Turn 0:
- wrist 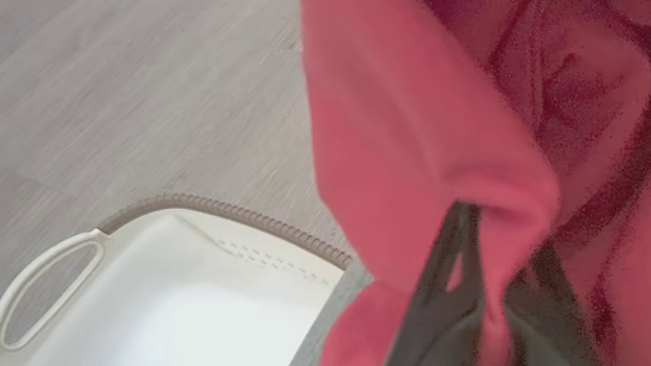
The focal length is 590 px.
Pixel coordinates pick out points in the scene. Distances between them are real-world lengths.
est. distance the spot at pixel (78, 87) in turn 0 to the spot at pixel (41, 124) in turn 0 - 77 mm
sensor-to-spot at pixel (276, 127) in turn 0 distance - 810 mm
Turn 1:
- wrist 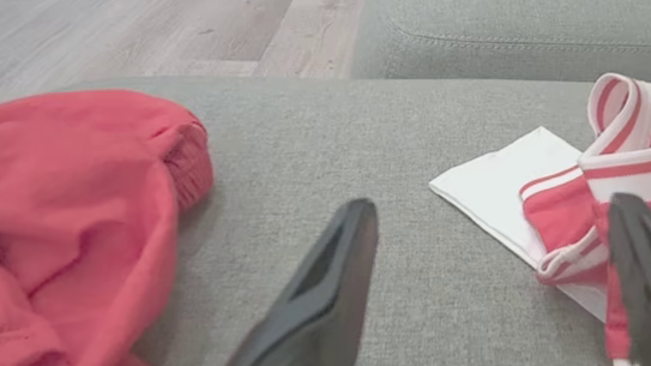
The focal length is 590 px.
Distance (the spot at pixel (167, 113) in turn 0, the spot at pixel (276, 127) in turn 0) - 178 mm
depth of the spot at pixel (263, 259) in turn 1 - 256 mm
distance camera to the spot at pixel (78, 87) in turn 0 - 1006 mm
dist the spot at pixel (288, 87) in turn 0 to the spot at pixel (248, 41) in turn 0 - 139 mm
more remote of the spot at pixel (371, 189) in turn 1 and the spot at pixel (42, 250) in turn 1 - the spot at pixel (371, 189) in turn 1
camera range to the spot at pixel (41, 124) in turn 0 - 977 mm
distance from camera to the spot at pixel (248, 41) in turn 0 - 944 mm
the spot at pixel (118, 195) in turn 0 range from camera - 832 mm
